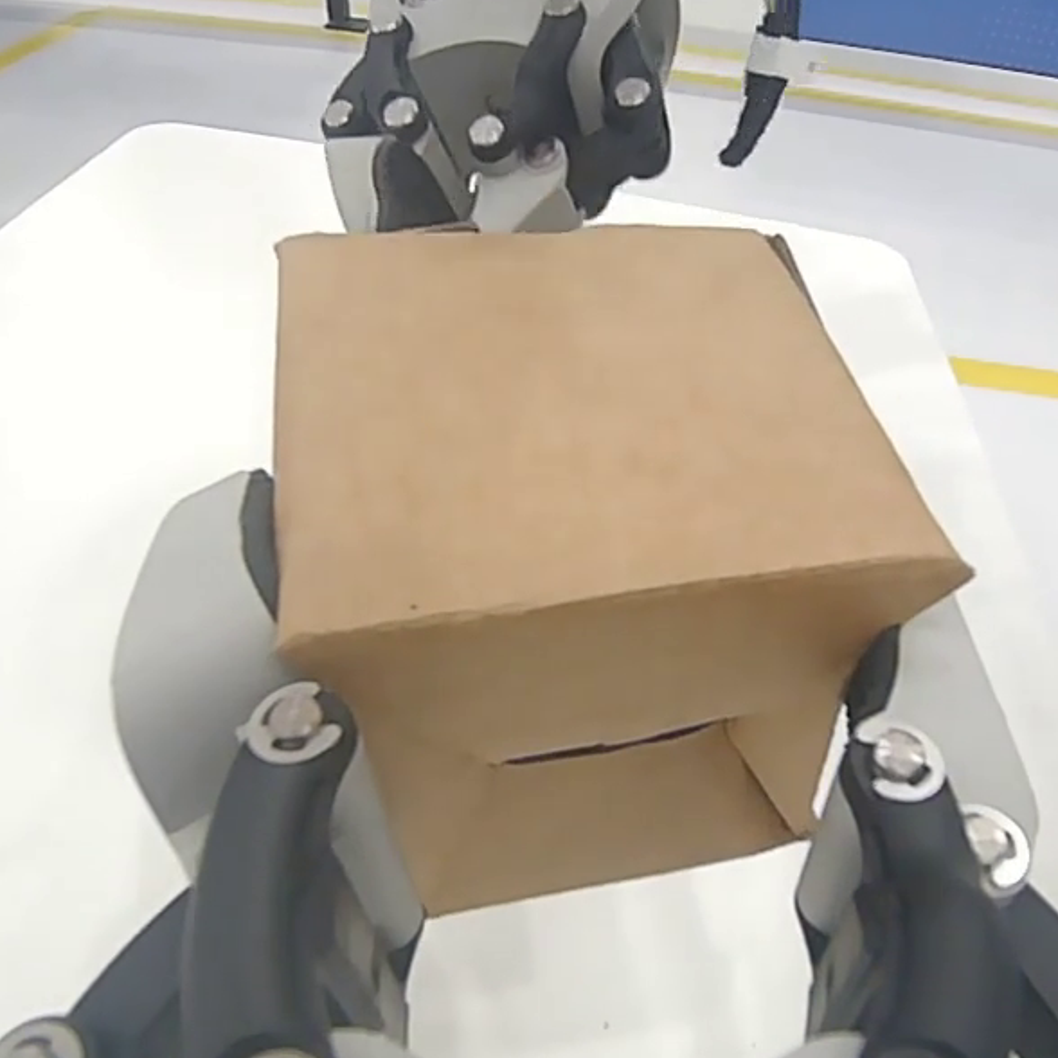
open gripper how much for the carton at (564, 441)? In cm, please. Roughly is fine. 8cm
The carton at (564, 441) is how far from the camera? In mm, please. 107mm
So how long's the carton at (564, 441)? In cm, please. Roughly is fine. 11cm
